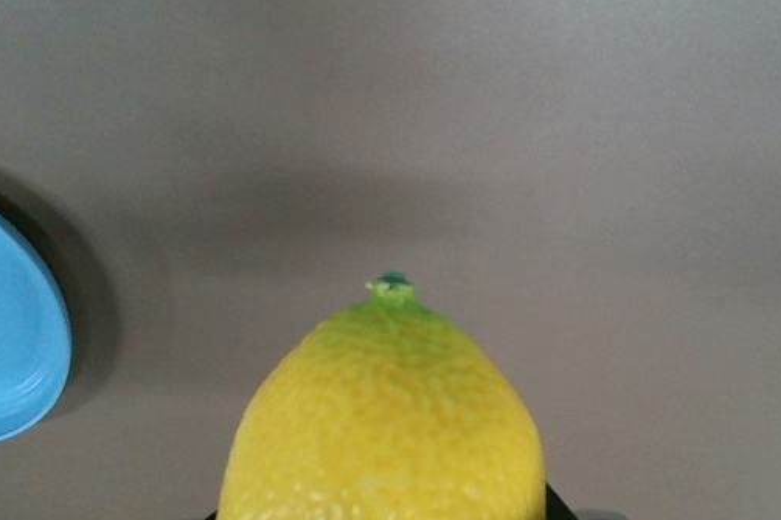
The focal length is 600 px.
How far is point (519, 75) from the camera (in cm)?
31.2
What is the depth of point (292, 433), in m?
0.09
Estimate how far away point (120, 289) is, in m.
0.37
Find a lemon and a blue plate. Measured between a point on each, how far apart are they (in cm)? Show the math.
Lemon: at (382, 495), depth ≈ 8.6 cm
Blue plate: at (6, 323), depth ≈ 36.5 cm
Difference in the image plane ≈ 25.9 cm
Depth difference = 36.5 − 8.6 = 27.9 cm
Straight-line distance = √(difference in the image plane² + depth difference²) = √(25.9² + 27.9²) = 38.1 cm
